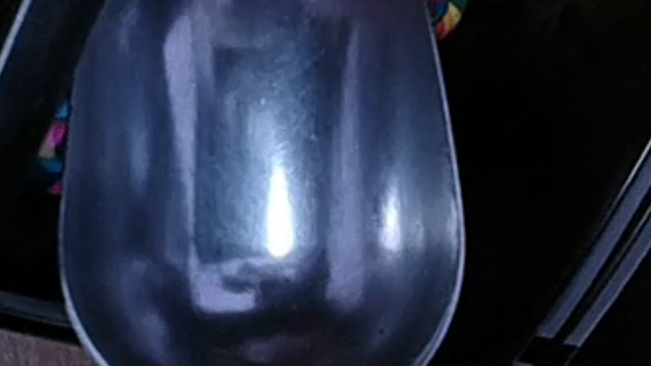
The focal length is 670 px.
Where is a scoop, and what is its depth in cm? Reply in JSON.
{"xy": [263, 245], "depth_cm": 9.7}
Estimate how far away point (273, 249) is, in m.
0.10
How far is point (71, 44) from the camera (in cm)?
7.0
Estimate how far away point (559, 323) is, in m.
0.12
